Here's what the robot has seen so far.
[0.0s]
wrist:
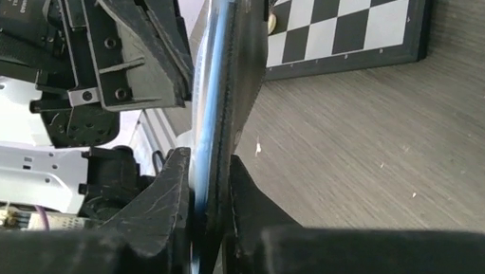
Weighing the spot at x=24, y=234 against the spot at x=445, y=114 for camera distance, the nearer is the spot at x=24, y=234.
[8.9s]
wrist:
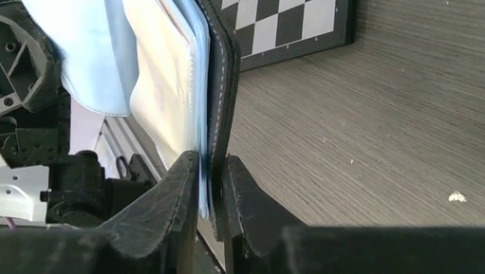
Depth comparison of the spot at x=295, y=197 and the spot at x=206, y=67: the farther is the spot at x=295, y=197.
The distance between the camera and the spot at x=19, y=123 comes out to 350 millimeters.
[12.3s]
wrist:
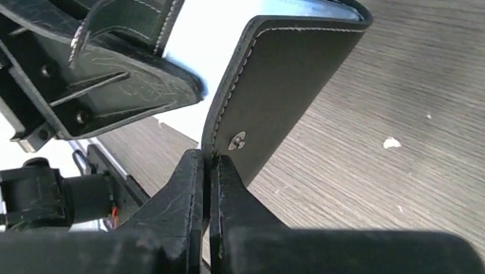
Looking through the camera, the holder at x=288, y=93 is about 148 millimeters away.
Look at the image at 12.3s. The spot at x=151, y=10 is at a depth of 177 millimeters.
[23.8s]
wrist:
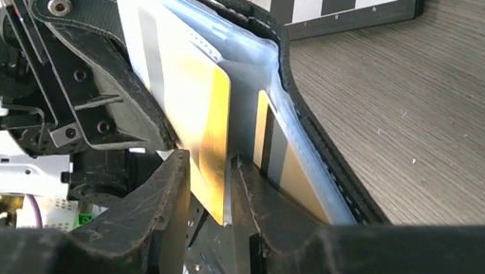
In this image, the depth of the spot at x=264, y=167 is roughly 127 millimeters.
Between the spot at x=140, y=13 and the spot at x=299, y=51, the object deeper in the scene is the spot at x=299, y=51.
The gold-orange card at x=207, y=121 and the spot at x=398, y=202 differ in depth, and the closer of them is the gold-orange card at x=207, y=121.
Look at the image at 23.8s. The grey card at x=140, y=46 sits 149 millimeters from the camera.
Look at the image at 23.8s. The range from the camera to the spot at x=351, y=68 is 326 millimeters.
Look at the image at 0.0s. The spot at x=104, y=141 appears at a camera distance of 376 millimeters.
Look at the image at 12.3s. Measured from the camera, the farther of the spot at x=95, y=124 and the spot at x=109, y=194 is the spot at x=109, y=194.
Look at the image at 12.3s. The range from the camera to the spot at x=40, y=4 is 183 millimeters.
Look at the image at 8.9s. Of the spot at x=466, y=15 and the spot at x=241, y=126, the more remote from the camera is the spot at x=241, y=126.
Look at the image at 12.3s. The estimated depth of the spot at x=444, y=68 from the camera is 214 millimeters.
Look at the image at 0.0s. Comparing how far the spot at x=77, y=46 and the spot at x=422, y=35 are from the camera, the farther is the spot at x=422, y=35.
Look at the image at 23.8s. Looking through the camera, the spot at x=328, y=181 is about 103 millimeters away.
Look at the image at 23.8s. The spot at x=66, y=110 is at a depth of 222 millimeters.
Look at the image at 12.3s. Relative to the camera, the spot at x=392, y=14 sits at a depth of 232 millimeters.
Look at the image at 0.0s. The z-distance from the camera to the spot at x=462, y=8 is 286 millimeters.
